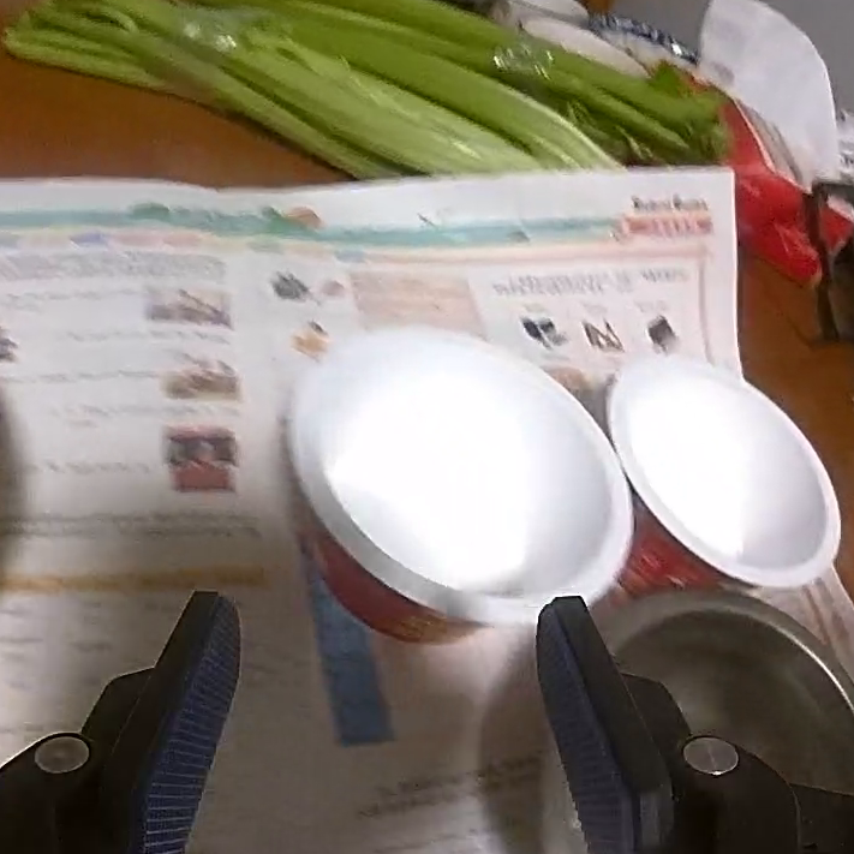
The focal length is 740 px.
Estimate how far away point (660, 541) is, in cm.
23.8
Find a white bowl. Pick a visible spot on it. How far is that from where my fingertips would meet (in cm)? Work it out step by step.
Where the fingertips would meet: at (394, 612), depth ≈ 13.1 cm
White bowl: at (445, 461), depth ≈ 27.4 cm
Forward = object depth - fingertip depth = 27.4 - 13.1 = 14.3 cm
Right of the fingertips ≈ 1.8 cm
Down from the fingertips ≈ -1.9 cm
Total distance = sqrt(forward^2 + right^2 + down^2) = sqrt(14.3^2 + 1.8^2 + (-1.9)^2) = 14.5 cm
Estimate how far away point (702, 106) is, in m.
0.377
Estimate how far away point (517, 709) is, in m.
0.224
